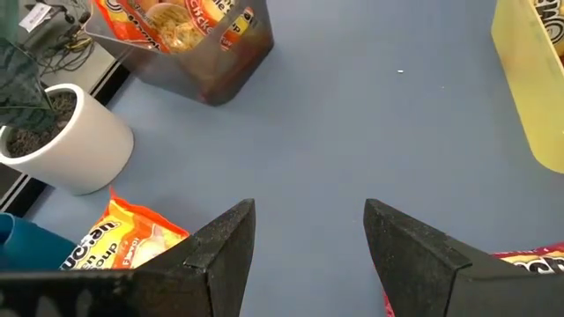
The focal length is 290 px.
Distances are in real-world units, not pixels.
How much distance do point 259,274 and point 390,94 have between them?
0.655ft

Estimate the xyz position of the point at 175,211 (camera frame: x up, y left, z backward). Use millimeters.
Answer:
(-48, 103, -269)

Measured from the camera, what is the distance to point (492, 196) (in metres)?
0.20

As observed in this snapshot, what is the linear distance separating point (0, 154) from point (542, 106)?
0.45 m

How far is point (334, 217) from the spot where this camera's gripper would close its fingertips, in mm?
123

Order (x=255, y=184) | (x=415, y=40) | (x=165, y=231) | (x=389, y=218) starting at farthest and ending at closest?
1. (x=415, y=40)
2. (x=255, y=184)
3. (x=165, y=231)
4. (x=389, y=218)

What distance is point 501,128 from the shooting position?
0.23 metres

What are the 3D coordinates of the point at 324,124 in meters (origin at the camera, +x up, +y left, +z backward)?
(0.035, -0.038, -0.274)

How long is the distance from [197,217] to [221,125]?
0.337ft

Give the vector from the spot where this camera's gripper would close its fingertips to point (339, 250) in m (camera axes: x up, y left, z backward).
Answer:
(-0.048, -0.031, -0.103)

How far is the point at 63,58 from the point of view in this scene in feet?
7.57

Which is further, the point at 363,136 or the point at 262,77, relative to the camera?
the point at 262,77

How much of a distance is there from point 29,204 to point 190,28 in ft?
0.90

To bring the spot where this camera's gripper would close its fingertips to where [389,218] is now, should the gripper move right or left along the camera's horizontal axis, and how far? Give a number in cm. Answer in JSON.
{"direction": "right", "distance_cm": 2.2}

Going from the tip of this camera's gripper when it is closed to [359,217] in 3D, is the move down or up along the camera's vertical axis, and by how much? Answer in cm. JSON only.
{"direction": "down", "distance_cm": 2.5}

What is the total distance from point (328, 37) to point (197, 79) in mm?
160

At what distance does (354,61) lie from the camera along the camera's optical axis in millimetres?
305

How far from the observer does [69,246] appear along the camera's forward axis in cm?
26.9

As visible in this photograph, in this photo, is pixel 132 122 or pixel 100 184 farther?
pixel 132 122

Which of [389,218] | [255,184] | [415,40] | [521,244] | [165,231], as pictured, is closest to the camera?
[389,218]

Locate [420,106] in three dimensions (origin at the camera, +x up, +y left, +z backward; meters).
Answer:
(0.050, -0.123, -0.257)

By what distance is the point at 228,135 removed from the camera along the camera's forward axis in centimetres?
30.0

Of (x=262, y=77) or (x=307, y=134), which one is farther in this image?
(x=262, y=77)

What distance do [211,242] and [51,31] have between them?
138.51 inches

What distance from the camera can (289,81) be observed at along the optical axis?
1.034 ft

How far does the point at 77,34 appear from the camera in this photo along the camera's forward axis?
2457mm

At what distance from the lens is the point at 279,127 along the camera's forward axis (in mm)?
287
